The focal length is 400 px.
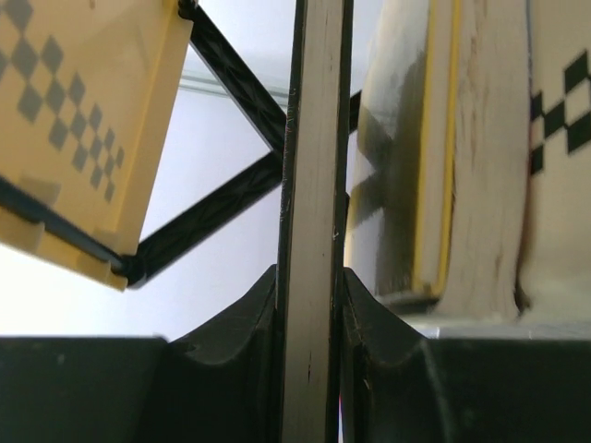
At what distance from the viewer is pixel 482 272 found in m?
0.140

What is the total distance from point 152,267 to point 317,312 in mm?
212

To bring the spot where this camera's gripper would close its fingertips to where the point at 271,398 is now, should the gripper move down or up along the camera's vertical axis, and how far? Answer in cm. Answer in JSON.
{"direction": "down", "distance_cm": 2.3}

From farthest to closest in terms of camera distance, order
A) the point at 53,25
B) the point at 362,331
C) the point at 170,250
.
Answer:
the point at 170,250, the point at 53,25, the point at 362,331

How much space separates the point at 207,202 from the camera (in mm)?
305

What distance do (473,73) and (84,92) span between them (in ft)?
0.602

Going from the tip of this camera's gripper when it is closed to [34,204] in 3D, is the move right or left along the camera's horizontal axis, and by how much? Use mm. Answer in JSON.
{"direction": "left", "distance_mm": 105}

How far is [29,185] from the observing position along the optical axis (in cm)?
16.3

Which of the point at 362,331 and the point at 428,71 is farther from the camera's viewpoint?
the point at 428,71

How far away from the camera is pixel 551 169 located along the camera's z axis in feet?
0.458

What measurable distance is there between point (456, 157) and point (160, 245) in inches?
8.69

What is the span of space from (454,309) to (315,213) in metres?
0.068

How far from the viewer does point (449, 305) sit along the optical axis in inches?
5.39

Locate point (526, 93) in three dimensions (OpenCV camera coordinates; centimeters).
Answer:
(9.1, -5.0, 15.1)

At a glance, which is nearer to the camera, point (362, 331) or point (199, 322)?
point (362, 331)

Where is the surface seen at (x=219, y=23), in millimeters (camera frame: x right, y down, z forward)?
(-113, -296, 604)

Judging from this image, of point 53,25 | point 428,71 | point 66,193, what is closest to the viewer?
point 428,71

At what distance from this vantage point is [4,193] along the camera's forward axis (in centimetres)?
14.2

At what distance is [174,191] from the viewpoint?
29.63 inches

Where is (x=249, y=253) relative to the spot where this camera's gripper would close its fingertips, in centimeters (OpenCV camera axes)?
(-8.9, 3.9, 59.9)

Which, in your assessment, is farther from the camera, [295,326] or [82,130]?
[82,130]

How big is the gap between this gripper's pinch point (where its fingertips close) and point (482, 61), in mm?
107

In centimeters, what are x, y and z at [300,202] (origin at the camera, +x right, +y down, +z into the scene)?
(0.2, -0.5, 10.6)

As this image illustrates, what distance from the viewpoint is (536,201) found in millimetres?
145

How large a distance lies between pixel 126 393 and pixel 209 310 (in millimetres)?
726

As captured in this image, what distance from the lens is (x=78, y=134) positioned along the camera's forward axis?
0.207m

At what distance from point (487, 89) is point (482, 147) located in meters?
0.024
